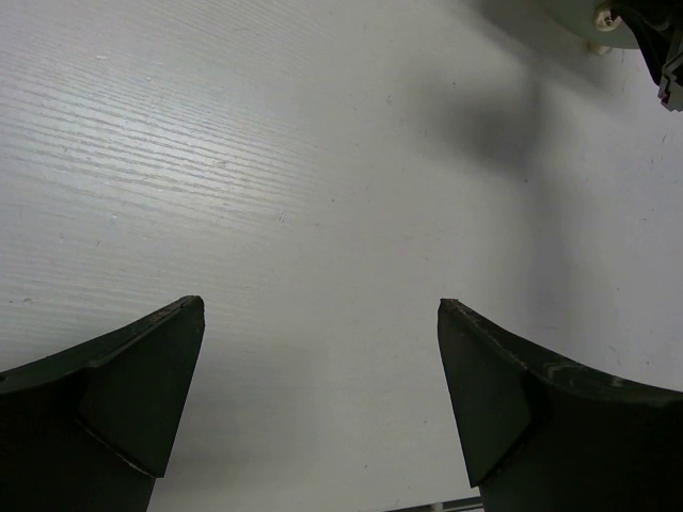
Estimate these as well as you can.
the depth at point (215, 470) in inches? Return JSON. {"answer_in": 10.0}
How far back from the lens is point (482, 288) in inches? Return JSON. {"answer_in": 14.2}
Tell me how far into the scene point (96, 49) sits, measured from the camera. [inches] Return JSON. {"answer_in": 8.5}
